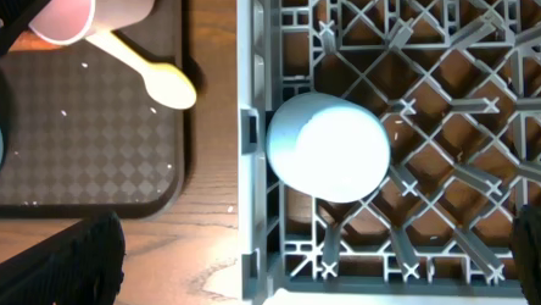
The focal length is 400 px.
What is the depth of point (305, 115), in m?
0.240
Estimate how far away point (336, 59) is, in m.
0.345
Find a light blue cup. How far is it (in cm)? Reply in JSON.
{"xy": [328, 140], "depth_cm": 22.6}
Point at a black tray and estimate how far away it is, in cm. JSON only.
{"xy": [95, 160], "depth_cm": 37.3}
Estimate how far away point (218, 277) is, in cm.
36.1
